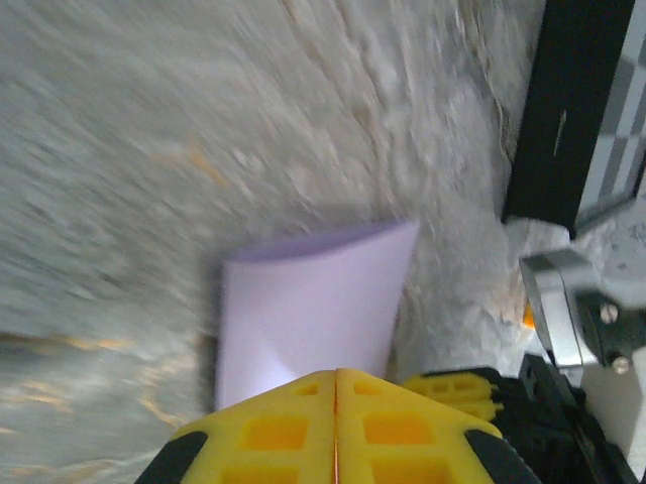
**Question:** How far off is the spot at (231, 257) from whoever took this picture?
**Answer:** about 11.5 centimeters

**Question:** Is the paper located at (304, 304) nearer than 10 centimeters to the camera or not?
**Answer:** nope

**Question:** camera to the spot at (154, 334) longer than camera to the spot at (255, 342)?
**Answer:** nope

